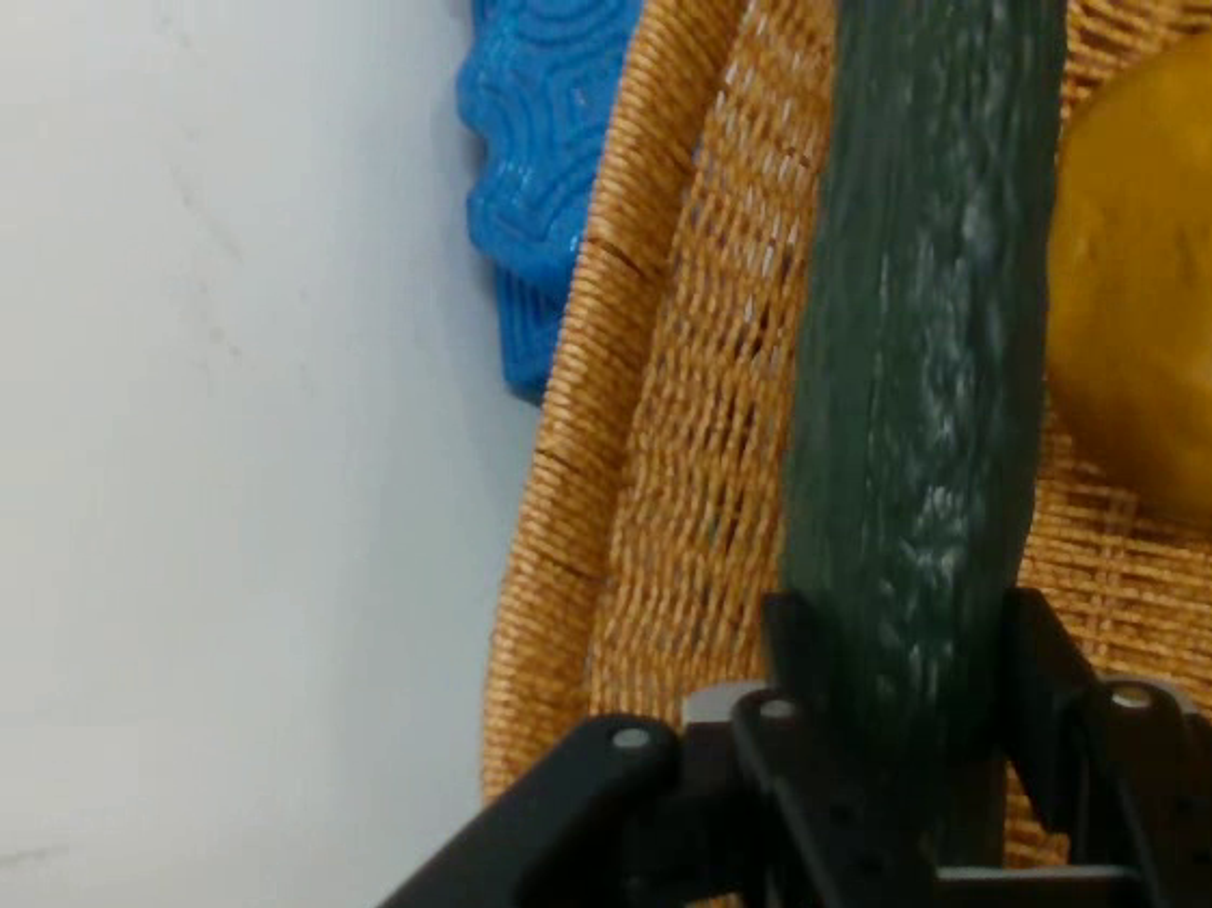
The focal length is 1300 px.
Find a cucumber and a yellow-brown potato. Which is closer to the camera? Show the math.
Cucumber: pixel (930, 390), depth ≈ 17.6 cm
Yellow-brown potato: pixel (1210, 284), depth ≈ 23.1 cm
Compare the depths: 17.6 < 23.1
Closer to the camera: cucumber
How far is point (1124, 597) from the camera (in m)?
0.271
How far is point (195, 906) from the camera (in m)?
0.355
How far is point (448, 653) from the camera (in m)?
0.458
